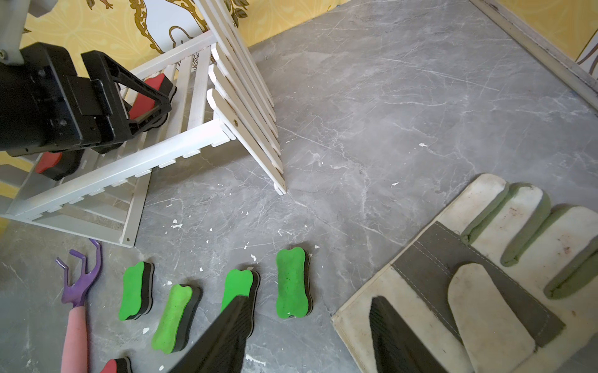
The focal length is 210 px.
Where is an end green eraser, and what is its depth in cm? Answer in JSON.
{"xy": [138, 278], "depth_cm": 31.0}
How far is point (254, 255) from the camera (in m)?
0.293
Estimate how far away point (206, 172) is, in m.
0.389
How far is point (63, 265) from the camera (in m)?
0.375
